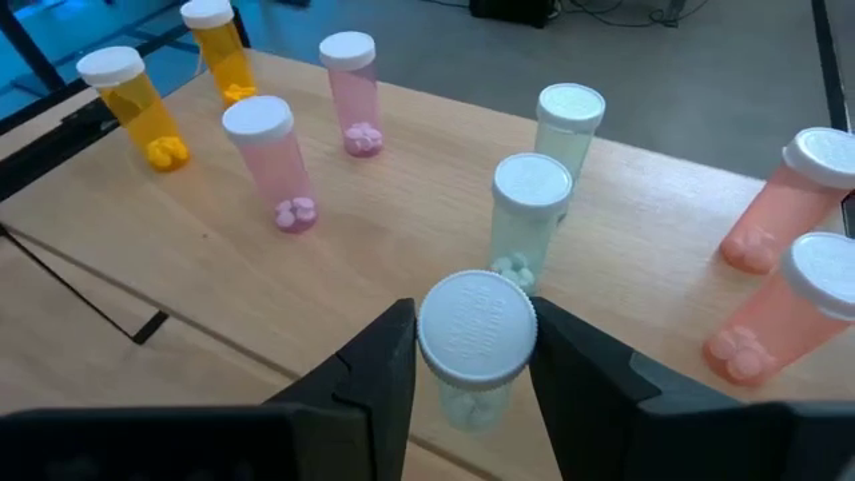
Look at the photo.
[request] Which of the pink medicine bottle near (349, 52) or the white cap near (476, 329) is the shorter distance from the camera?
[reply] The white cap
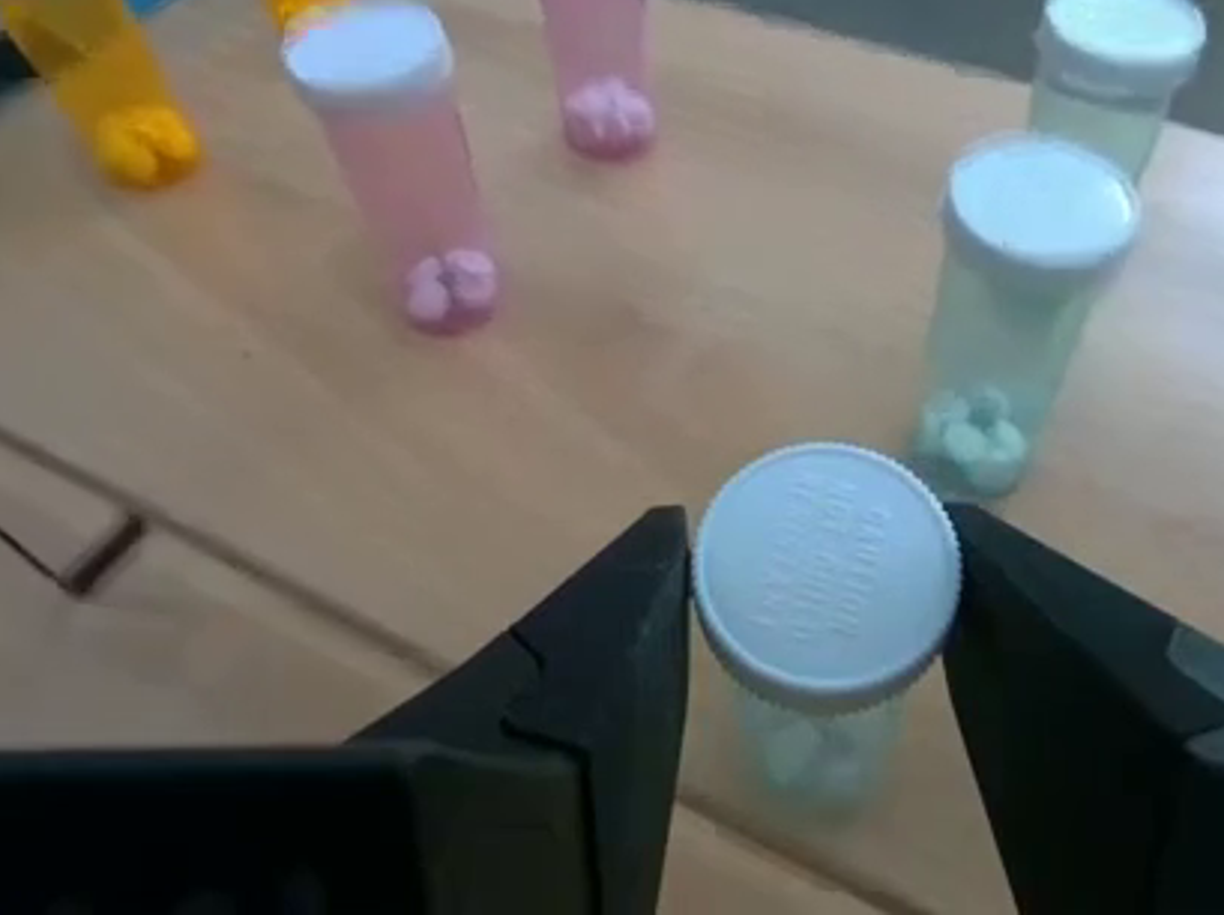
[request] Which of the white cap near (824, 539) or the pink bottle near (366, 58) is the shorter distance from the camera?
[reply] The white cap
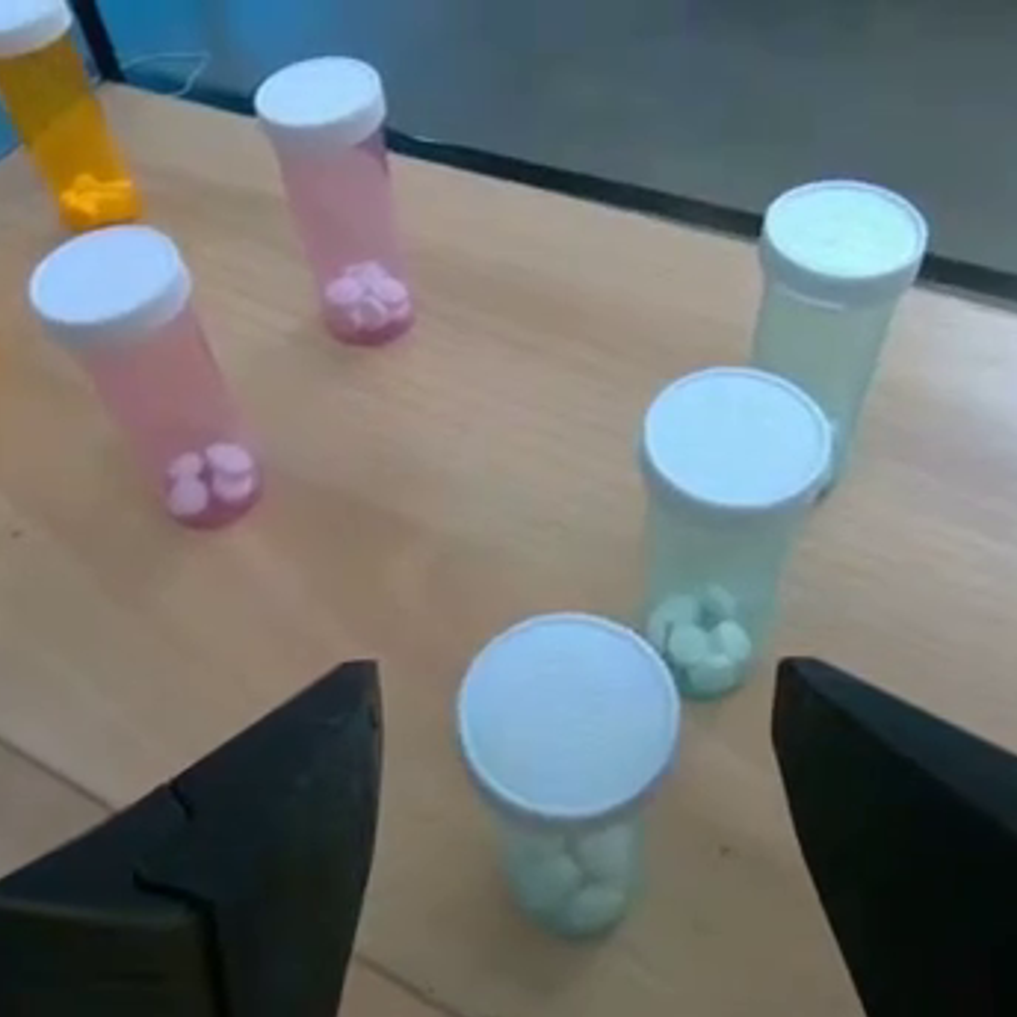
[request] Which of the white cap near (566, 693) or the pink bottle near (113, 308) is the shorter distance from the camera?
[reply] The white cap
